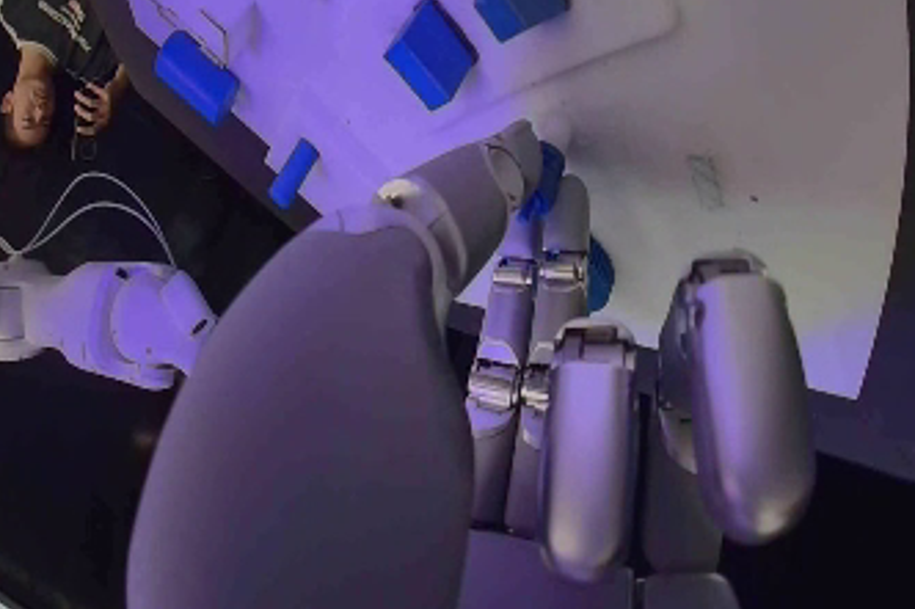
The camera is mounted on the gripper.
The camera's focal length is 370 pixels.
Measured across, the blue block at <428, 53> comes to 2.1 cm.
